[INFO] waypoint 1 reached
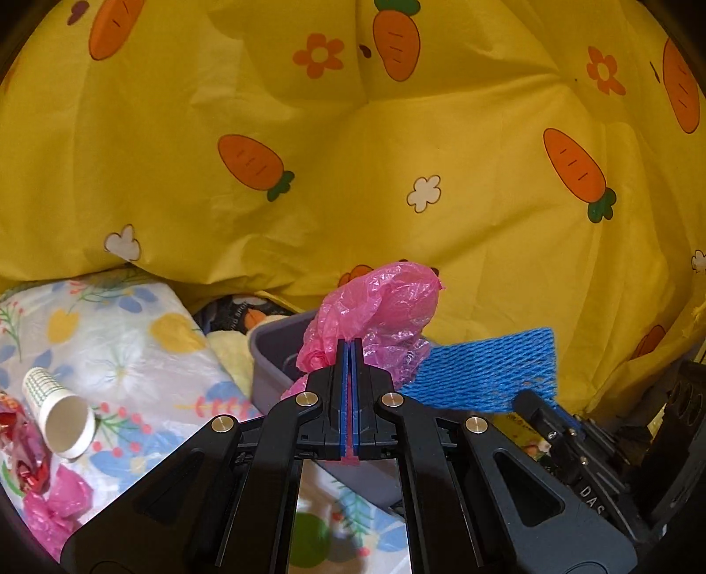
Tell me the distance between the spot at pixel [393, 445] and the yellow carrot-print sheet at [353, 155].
About 0.505 m.
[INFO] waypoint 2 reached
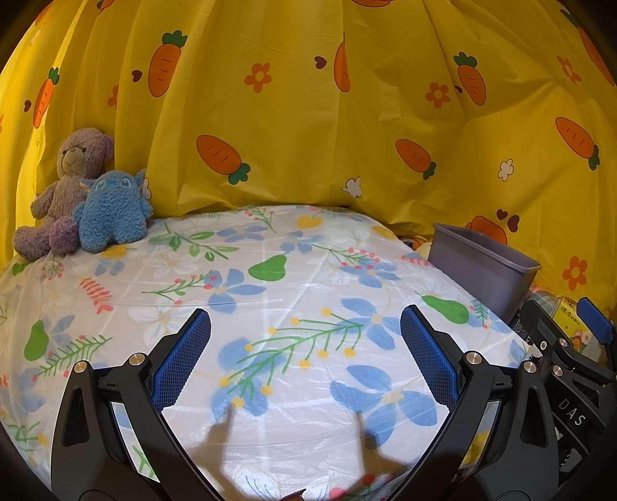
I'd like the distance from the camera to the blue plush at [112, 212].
About 0.361 m.
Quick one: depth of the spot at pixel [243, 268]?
About 0.374 m.
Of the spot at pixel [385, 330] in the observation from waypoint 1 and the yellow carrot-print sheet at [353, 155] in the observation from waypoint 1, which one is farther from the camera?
The yellow carrot-print sheet at [353, 155] in the observation from waypoint 1.
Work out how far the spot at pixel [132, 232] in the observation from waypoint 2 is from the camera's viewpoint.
About 0.388 m.
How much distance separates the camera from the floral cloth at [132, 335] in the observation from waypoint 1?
About 0.242 m.
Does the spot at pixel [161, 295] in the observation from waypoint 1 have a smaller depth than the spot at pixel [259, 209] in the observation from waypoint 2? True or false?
True.
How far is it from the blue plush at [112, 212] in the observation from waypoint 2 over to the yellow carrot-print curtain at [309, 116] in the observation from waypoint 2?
About 0.478 m.
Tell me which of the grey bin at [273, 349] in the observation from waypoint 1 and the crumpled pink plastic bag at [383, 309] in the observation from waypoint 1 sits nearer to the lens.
The crumpled pink plastic bag.
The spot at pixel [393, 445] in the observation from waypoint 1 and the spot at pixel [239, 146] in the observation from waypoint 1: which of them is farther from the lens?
The spot at pixel [239, 146] in the observation from waypoint 1.
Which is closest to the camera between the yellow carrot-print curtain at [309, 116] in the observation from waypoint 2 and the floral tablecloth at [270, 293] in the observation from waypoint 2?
The floral tablecloth.
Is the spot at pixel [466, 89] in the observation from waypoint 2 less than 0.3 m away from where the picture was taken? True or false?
False.
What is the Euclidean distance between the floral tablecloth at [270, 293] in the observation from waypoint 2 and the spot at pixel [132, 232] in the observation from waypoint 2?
About 0.331 m.
